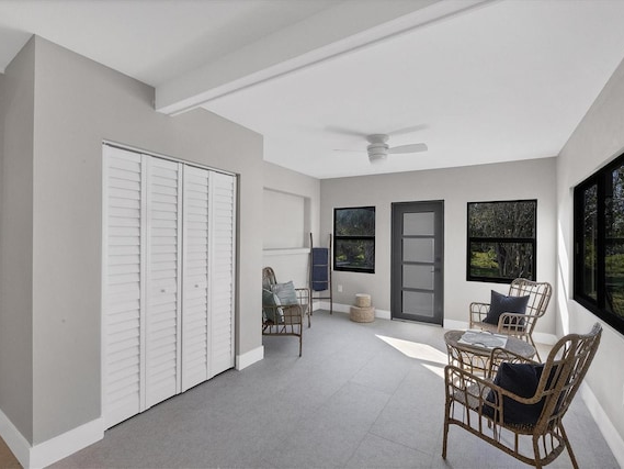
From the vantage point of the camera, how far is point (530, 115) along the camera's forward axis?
2871mm

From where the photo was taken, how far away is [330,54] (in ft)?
5.64

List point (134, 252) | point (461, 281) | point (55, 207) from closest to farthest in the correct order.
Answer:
1. point (55, 207)
2. point (134, 252)
3. point (461, 281)

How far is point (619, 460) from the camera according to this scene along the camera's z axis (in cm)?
196

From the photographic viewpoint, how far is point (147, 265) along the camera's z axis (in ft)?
8.45

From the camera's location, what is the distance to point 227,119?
3.20 m

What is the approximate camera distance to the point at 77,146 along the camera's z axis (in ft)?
7.06

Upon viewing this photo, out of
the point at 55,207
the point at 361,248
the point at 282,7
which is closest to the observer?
the point at 282,7

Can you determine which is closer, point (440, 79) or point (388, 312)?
point (440, 79)

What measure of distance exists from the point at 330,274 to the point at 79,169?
14.8ft

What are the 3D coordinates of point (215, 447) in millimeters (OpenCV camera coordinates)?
(-637, 1412, 2160)

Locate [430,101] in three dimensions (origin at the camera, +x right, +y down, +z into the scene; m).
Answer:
(0.99, -1.10, 2.64)

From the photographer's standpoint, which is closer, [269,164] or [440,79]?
[440,79]

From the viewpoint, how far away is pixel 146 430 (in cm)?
235

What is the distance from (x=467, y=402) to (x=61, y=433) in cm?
252

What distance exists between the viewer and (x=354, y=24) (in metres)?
1.54

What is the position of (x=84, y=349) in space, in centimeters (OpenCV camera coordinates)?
(-151, 77, 220)

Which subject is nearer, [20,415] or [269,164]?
[20,415]

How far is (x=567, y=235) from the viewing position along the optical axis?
3517mm

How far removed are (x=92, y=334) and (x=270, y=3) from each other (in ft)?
7.59

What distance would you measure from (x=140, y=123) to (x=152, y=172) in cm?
37

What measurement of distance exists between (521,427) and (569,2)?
2.16m

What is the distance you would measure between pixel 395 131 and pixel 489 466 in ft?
9.49
